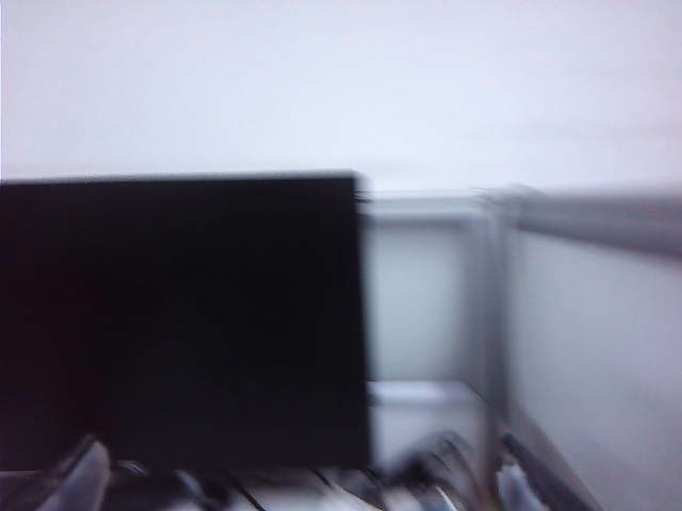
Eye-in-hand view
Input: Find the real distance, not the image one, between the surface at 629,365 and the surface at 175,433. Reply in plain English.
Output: approx 18.3 inches
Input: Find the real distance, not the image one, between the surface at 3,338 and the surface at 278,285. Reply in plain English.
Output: approx 12.2 inches
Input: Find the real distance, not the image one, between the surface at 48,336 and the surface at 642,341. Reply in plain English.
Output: approx 23.1 inches
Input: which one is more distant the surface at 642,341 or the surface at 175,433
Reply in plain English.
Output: Farther: the surface at 175,433
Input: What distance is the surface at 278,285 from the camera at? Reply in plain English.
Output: About 20.3 inches.
